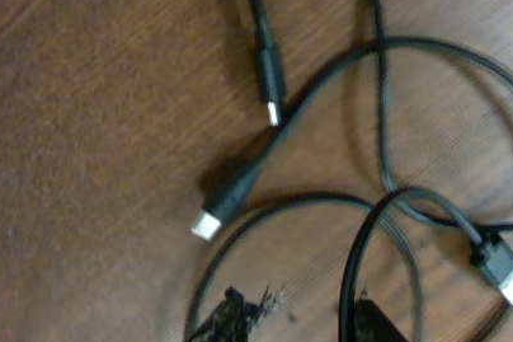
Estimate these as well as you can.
**How far left or right should I steer the arm to line up with the small plug at (494, 259)? Use centimetres. No need to be exact. Spell it out.**
seven centimetres to the right

**Looking down the gripper's axis, how far ahead of the tips is the small plug at (494, 259)? Use centimetres. No need to be exact. Spell it out.**
five centimetres

